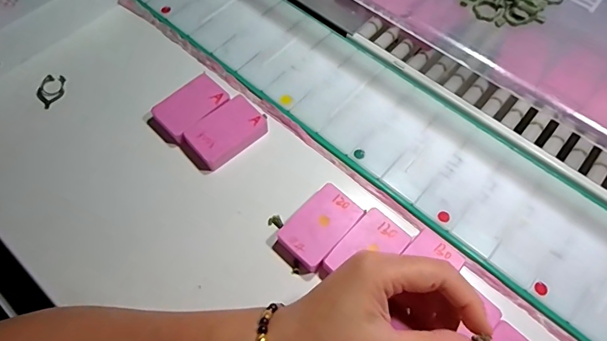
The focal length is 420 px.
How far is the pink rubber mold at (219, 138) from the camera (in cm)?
41.5
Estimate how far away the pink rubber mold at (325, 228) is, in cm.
36.8
